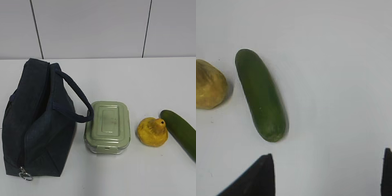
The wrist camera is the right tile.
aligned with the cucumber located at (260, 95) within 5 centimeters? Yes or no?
No

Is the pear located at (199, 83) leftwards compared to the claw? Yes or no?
Yes

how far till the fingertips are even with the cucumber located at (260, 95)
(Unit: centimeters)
Around 24.8 centimeters

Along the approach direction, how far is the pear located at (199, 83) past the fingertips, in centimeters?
Around 24.5 centimeters

